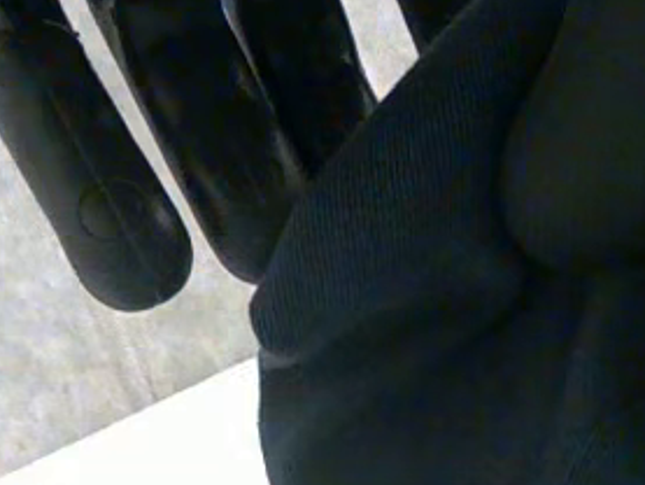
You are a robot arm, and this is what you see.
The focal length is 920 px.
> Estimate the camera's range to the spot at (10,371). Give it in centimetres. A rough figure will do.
It's about 61 cm away.
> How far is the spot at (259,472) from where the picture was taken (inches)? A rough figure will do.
Somewhere near 18 in.
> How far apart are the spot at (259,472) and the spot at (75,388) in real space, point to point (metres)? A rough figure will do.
0.22 m or so.
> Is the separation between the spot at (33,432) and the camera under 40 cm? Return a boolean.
False
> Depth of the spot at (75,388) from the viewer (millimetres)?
Maybe 633 mm.
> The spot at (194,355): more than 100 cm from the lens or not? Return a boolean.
False
